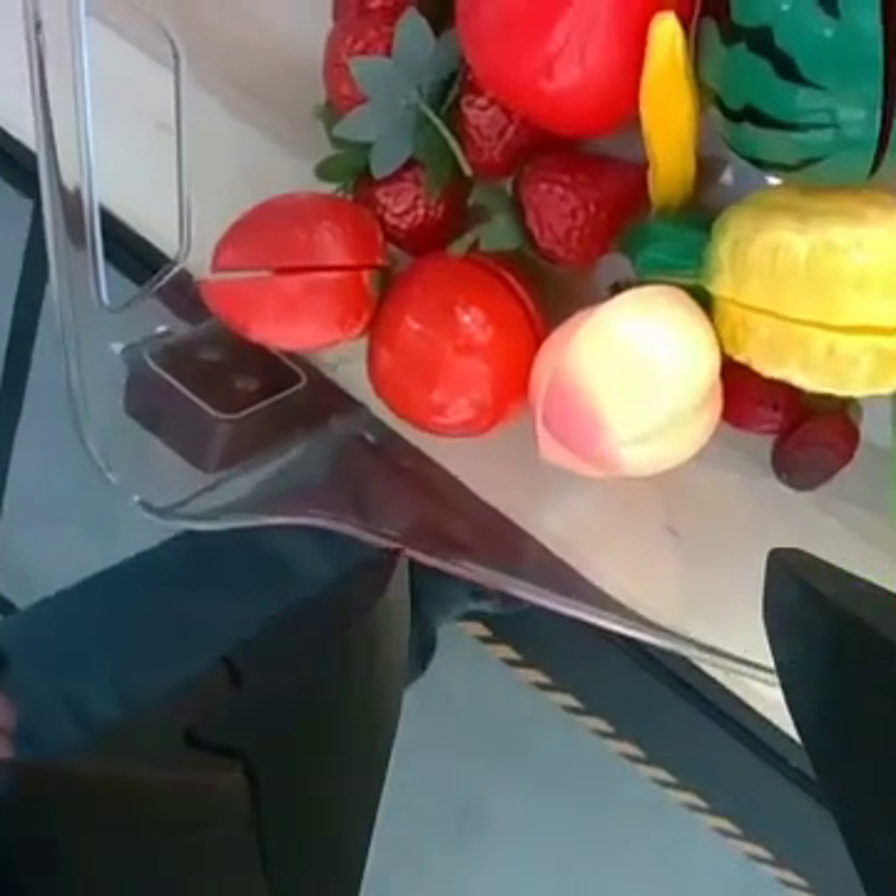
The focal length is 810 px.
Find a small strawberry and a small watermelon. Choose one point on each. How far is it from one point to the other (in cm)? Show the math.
Small strawberry: pixel (421, 215), depth ≈ 22.8 cm
Small watermelon: pixel (847, 83), depth ≈ 15.2 cm
Gap in the image plane ≈ 9.1 cm
Depth gap = 22.8 − 15.2 = 7.6 cm
Straight-line distance = √(gap in the image plane² + depth gap²) = √(9.1² + 7.6²) = 11.9 cm
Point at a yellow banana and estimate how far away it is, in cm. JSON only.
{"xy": [670, 123], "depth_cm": 18.4}
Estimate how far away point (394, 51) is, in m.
0.204
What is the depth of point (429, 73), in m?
0.207
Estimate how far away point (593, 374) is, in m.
0.195
